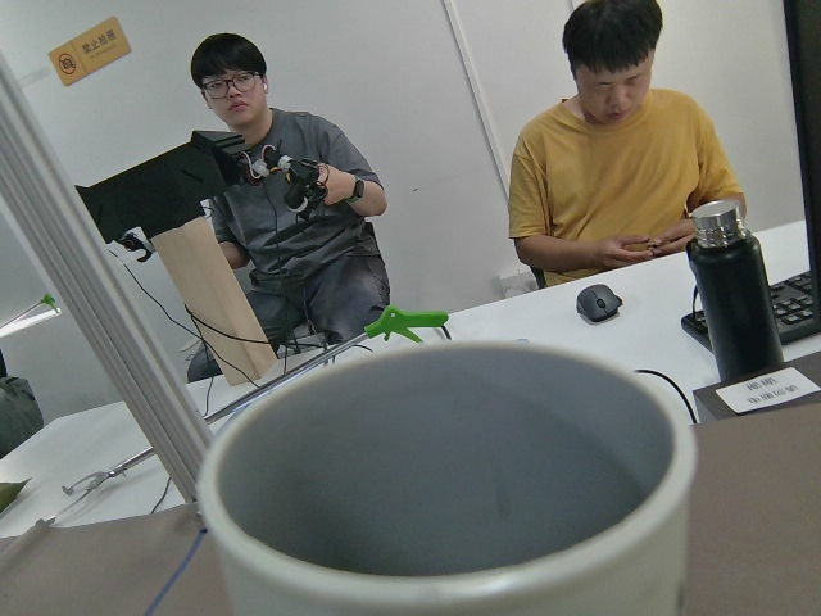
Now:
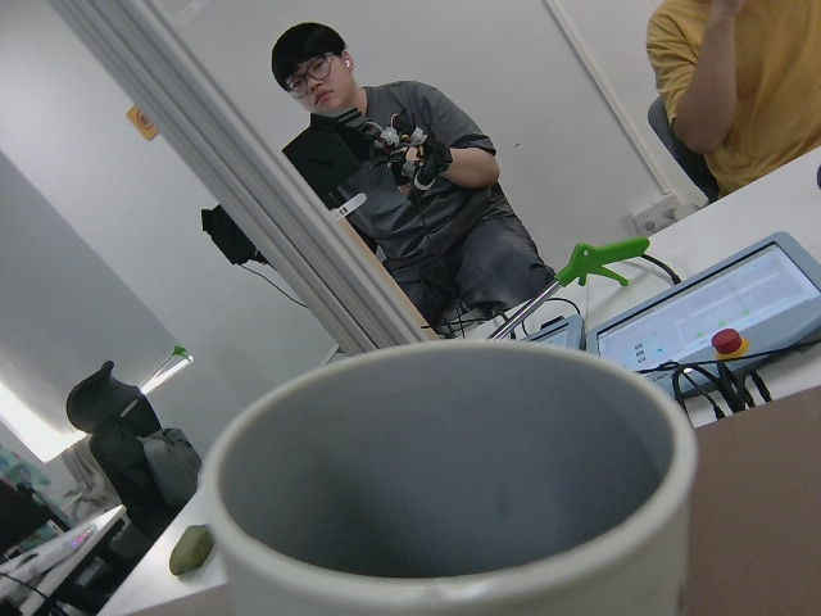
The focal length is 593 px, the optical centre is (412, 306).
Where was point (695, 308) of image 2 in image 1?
hidden
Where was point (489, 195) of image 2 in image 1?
[359, 234]
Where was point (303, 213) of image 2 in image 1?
[85, 255]
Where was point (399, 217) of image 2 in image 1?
[274, 236]
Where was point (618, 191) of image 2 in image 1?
[493, 254]
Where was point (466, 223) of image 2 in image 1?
[331, 255]
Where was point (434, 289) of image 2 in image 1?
[290, 306]
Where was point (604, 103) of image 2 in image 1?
[495, 174]
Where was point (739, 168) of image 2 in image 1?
[561, 271]
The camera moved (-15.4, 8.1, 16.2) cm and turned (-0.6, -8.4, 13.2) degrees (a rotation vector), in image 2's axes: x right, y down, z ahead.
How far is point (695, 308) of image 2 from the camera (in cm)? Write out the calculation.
Same point in image 1: hidden, so can't triangulate
Depth ≈ 77.8 cm
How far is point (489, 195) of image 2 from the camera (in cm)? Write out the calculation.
Same point in image 1: (359, 234)
Lens distortion: small
Corrected for the turn = (359, 234) rotated by (0.6, 8.4, -13.2) degrees = (430, 232)
Disparity in x = 430 - 489 = -59 px
Pixels from centre = 430 - 412 = 18 px
Depth = (focal length * move right - pixels from centre * move ahead) / disparity = (593 * (-15.4) - 18 * 16.2) / (-59) = (-9132.2 - 291.6) / (-59) = -9423.8 / (-59) = 159.7 cm
